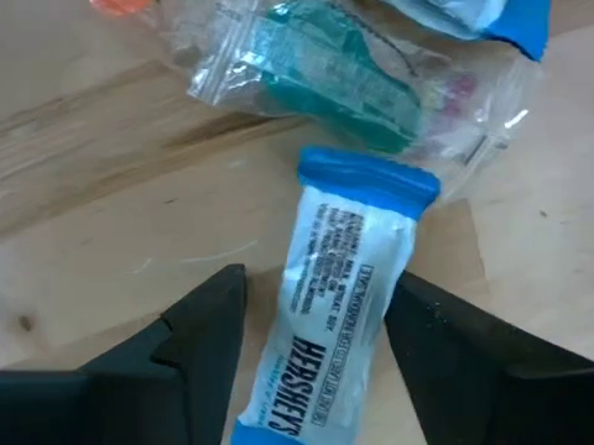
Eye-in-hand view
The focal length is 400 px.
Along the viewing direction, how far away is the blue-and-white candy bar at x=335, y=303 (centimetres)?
The estimated depth of the blue-and-white candy bar at x=335, y=303 from the camera is 9.3cm.
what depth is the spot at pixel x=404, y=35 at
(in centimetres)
The picture puts the spot at pixel x=404, y=35 at a depth of 8.9cm.
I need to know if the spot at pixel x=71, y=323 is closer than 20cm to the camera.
yes
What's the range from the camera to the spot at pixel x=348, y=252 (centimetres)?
The spot at pixel x=348, y=252 lies at roughly 9.1cm from the camera.
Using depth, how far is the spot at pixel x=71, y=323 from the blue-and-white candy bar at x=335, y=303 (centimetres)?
The Euclidean distance from the spot at pixel x=71, y=323 to the blue-and-white candy bar at x=335, y=303 measures 7.0cm.
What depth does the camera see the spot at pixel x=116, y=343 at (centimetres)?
The scene depth at the spot at pixel x=116, y=343 is 10.7cm.
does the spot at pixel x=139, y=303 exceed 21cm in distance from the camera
no
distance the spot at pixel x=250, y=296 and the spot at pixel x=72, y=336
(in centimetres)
The spot at pixel x=72, y=336 lies at a distance from the spot at pixel x=250, y=296 of about 4.9cm.
